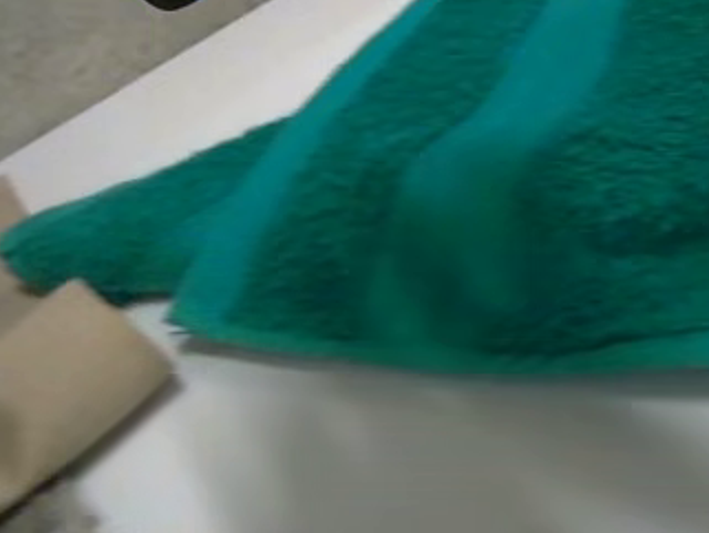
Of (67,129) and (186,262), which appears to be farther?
(67,129)

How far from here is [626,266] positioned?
19.0cm

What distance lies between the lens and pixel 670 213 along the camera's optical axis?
188 millimetres

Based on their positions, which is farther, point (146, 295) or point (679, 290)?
point (146, 295)

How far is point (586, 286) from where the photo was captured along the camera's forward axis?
19.3 cm

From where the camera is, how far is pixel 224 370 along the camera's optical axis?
9.96 inches

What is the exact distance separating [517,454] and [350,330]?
0.067 meters

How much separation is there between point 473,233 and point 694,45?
0.243ft

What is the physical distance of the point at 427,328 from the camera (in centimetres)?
21.5

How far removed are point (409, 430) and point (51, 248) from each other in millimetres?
181

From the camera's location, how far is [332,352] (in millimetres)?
231

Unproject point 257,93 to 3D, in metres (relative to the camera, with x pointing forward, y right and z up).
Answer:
(0.471, -0.051, 0.092)

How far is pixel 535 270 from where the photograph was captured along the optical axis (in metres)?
0.202

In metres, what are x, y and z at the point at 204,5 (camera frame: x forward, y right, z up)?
(0.620, -0.104, 0.184)

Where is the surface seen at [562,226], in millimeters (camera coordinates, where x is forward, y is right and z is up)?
(203, 50, 9)

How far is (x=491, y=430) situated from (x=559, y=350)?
0.023 meters

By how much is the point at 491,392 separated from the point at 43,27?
1.597 feet

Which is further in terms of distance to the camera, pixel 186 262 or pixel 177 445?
pixel 186 262

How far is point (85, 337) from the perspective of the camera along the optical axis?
10.03 inches

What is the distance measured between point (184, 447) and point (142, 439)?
17 millimetres

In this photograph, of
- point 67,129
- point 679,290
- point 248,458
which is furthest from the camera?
point 67,129

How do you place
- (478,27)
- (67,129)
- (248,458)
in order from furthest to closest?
1. (67,129)
2. (478,27)
3. (248,458)

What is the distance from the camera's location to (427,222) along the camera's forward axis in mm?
229
